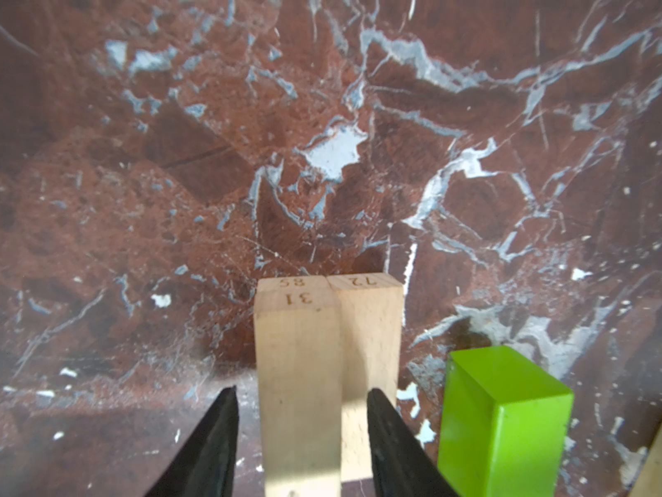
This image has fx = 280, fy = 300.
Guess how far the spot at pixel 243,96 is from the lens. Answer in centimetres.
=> The depth is 8.7 centimetres.
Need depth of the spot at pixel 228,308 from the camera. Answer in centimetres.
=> It's 10.0 centimetres away.
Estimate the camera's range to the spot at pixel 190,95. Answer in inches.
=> About 3.3 inches.
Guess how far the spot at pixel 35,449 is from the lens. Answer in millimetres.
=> It's 95 millimetres away.
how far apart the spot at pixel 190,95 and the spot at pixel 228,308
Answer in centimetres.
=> I'd say 6.8 centimetres.
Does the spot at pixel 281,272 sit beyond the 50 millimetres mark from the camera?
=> yep
